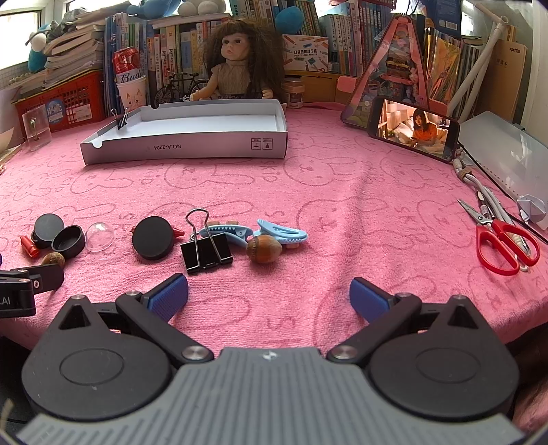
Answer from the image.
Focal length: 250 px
[INFO] depth of point column 144, row 199 (cm): 23.1
[INFO] point column 65, row 165 depth (from camera) (cm): 30.7
[INFO] foreground pick, the black binder clip located at column 206, row 255 vs the empty white tray located at column 185, row 149: black binder clip
[INFO] depth to the phone located at column 413, row 132 (cm): 37.5
[INFO] the black disc located at column 153, row 238 camera range (cm): 17.2
[INFO] depth reading for point column 283, row 155 (cm): 31.1
[INFO] 3D distance between the black binder clip located at column 206, row 255 and the black disc located at column 153, row 238 (cm): 4.4
